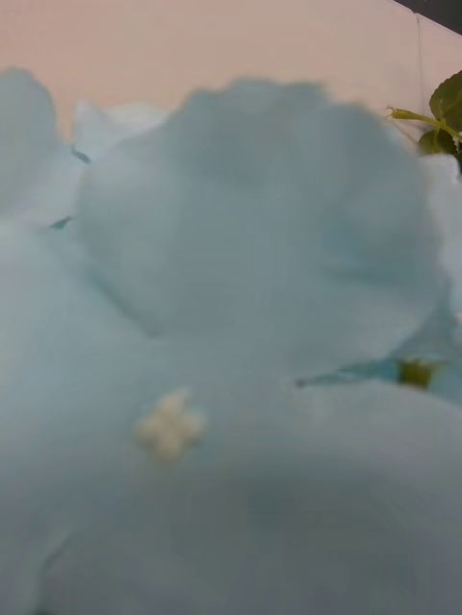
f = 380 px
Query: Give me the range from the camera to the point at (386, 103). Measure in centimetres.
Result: 19.5
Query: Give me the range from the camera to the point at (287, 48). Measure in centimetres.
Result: 18.5
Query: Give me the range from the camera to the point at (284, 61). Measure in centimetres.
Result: 18.1
